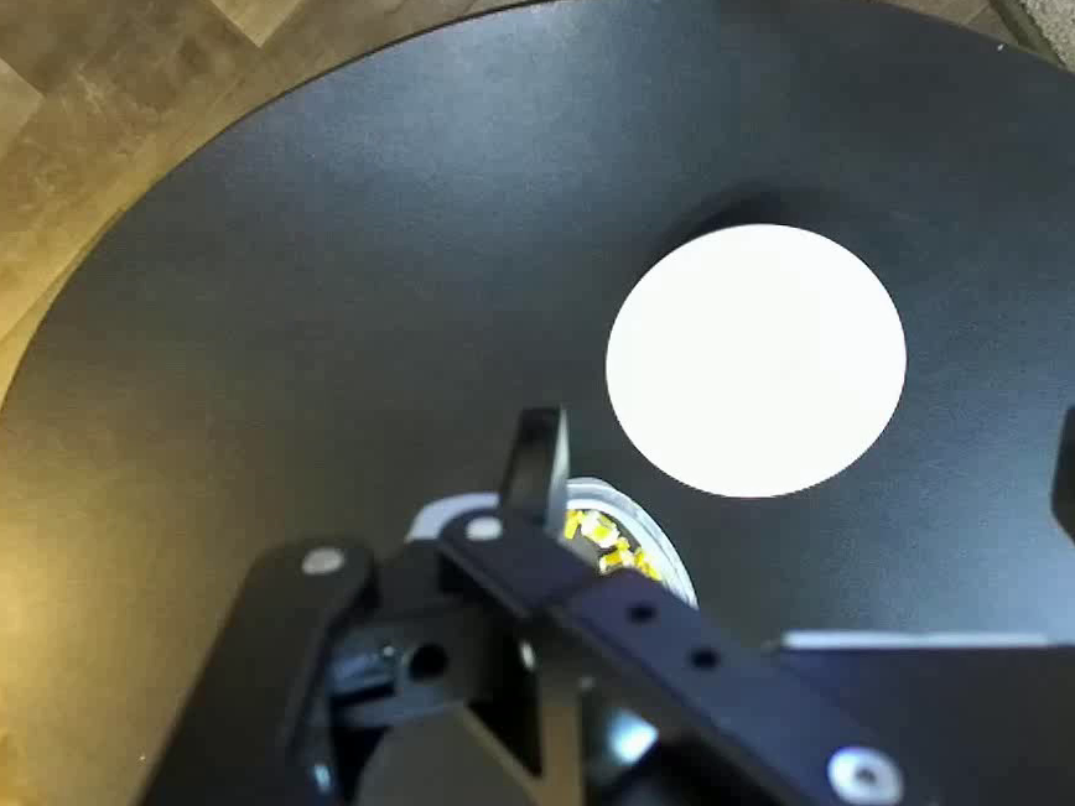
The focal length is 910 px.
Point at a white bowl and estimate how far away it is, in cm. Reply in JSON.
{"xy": [757, 360], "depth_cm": 55.9}
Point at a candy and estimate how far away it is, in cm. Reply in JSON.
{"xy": [601, 529], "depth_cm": 61.5}
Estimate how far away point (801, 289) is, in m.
0.54
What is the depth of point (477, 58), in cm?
50.9
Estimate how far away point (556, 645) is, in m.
0.09
